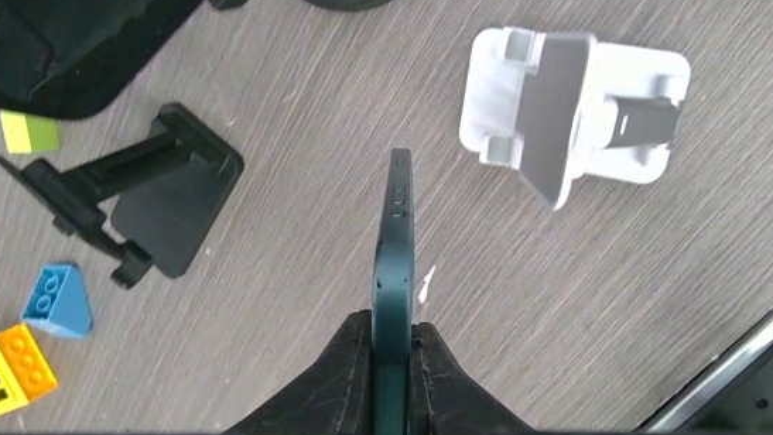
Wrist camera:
Prompt: Hooking the white stand at (573,102) and towing it leftward across the picture would take it which way, toward the centre or away from the centre? Answer in JSON.
Response: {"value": "toward the centre"}

Prompt: Taking max over x of the image's centre point and the white stand at (573,102), which would be picked, the centre or the object? Answer in JSON.
Response: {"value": "the object"}

Prompt: Which side should I shove the phone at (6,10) from, left or right, so it slides out of the frame across the more distant side edge? Answer in JSON.
Response: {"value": "left"}

Prompt: Would the phone be on the left or right hand side of a person facing the camera head-on? Answer in JSON.
Response: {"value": "right"}

